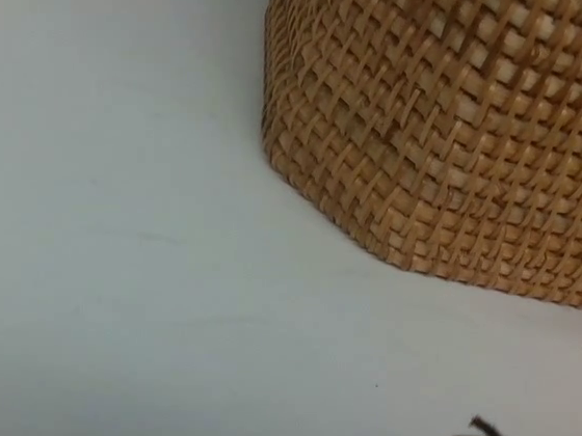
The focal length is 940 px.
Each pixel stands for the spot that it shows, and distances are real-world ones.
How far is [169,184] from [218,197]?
1.7 centimetres

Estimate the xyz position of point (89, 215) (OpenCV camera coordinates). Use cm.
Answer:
(-6.1, -0.1, 28.4)

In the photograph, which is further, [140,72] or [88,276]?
[140,72]

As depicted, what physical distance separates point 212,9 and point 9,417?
0.222 meters

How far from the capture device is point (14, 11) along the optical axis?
1.137 ft

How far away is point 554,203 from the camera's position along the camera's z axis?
0.973 feet

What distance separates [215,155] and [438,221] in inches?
3.17

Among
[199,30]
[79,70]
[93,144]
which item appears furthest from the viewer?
[199,30]

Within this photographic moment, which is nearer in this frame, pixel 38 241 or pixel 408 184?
pixel 38 241

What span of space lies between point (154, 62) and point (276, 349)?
0.136m

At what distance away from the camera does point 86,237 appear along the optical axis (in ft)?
0.908

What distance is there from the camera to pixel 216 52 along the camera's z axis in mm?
373

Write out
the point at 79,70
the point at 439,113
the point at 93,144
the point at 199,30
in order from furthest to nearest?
1. the point at 199,30
2. the point at 79,70
3. the point at 93,144
4. the point at 439,113

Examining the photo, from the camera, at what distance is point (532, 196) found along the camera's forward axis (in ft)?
0.962

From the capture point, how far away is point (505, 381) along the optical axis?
0.294 metres

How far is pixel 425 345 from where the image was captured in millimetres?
293

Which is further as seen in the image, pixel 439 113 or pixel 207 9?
pixel 207 9

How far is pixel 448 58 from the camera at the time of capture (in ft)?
0.882

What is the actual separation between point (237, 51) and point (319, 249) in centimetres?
10.9

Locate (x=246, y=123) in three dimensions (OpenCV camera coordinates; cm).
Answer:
(-1.6, -3.5, 34.6)

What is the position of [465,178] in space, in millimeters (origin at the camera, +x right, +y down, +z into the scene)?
(52, -12, 287)

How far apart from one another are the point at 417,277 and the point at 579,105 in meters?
0.078

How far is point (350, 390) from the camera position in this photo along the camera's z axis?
0.882ft
